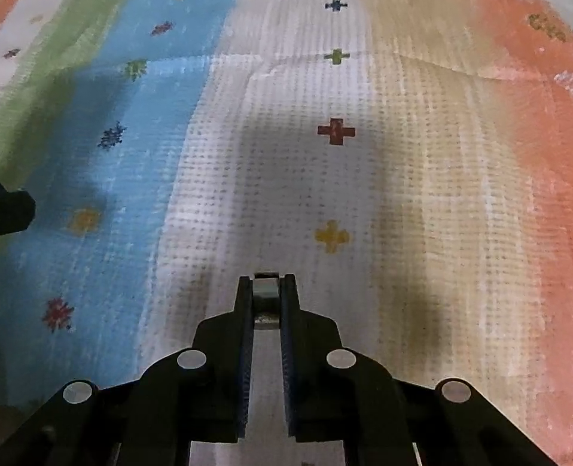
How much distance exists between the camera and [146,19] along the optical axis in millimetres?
256

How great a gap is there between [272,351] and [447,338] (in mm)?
78

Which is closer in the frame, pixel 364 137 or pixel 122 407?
pixel 122 407

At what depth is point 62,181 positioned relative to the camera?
0.200 meters

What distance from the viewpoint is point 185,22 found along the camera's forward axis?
0.246 meters

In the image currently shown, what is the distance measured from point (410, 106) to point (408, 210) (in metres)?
0.064

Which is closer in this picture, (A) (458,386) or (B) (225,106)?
(A) (458,386)

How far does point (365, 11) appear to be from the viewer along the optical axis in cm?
22.9

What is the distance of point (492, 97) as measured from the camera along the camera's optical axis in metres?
0.192

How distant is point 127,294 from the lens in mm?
171

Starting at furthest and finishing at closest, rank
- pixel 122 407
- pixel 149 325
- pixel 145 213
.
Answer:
pixel 145 213, pixel 149 325, pixel 122 407

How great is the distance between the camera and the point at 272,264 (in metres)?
0.168

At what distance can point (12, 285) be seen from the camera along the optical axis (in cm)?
17.4

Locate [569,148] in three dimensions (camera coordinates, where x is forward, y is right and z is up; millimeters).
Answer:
(177, 179, 48)

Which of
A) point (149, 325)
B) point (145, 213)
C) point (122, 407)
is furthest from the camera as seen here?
point (145, 213)

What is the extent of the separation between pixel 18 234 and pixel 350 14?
27.2 cm

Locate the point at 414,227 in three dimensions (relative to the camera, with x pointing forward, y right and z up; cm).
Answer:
(16.9, 6.1, 0.2)

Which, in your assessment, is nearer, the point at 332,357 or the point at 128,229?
the point at 332,357

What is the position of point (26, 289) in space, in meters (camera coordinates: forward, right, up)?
(0.173, -0.149, -0.036)

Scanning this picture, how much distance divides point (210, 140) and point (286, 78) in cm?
6.1

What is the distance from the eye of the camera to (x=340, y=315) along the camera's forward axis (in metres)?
0.157

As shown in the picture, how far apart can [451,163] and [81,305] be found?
0.682 ft
